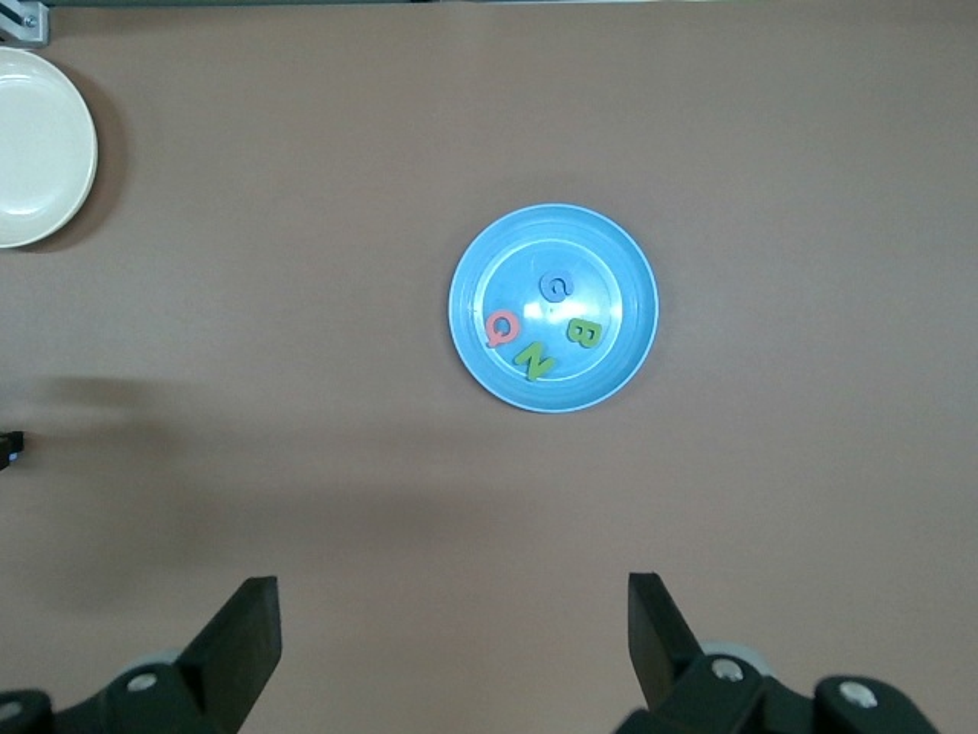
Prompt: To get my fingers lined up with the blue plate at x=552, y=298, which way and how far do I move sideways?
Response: Right 0.07 metres.

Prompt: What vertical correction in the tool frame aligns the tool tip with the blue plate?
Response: Up 0.08 metres.

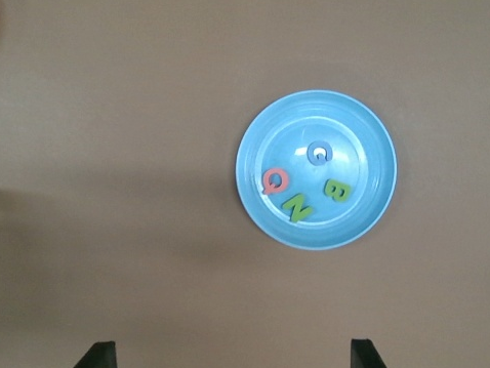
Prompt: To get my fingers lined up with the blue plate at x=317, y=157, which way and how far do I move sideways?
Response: Right 0.09 metres.

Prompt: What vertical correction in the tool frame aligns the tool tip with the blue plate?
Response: Up 0.08 metres.

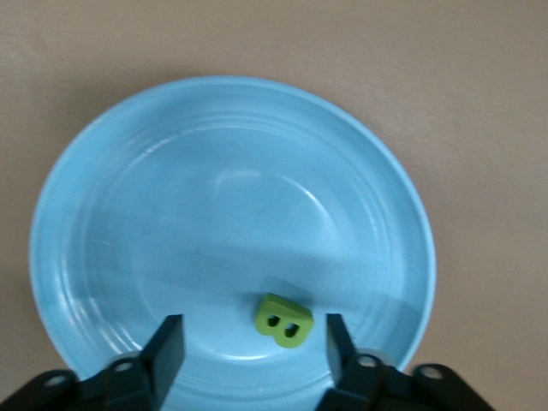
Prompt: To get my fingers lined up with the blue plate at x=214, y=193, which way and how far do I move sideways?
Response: Left 0.02 metres.

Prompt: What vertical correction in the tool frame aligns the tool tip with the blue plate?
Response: Up 0.07 metres.

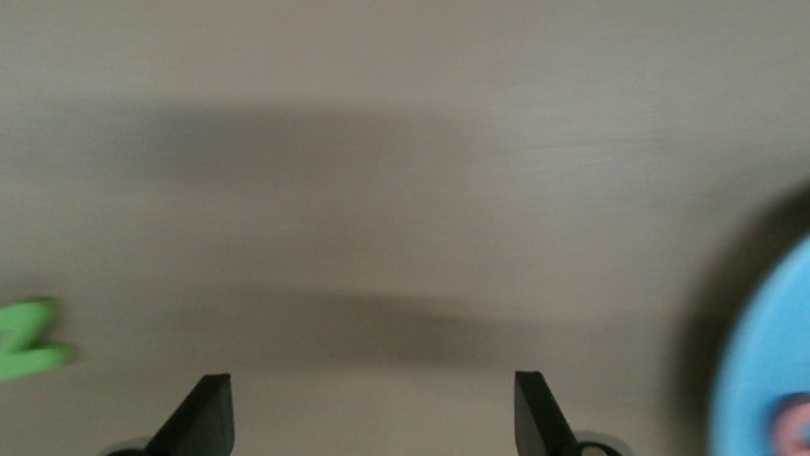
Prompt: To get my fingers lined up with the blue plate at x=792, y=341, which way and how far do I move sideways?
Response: Right 0.16 metres.

